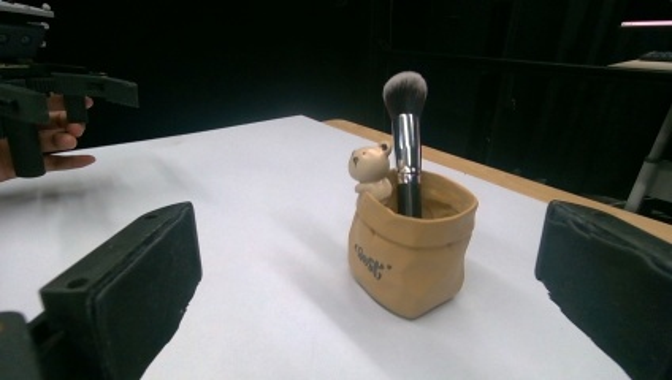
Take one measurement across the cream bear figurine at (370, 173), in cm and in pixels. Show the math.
Actual span ≈ 3.0 cm
Edges: (370, 146), (370, 192)
Span in the image = 192 - 146 = 46 px
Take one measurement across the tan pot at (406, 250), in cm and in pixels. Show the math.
Actual span ≈ 7.6 cm
Edges: (351, 232), (464, 254)
Span in the image = √((464 - 351)² + (254 - 232)²) = 115 px
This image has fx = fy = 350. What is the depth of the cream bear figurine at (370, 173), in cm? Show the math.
Distance from the camera = focal length × actual span / span in the image = 350 × 3.0 / 46 = 22.8 cm
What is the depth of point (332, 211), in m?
0.363
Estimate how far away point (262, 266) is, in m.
0.278
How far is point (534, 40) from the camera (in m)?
1.645
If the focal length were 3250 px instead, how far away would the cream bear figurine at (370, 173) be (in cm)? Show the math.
Distance from the camera = focal length × actual span / span in the image = 3250 × 3.0 / 46 = 212.0 cm
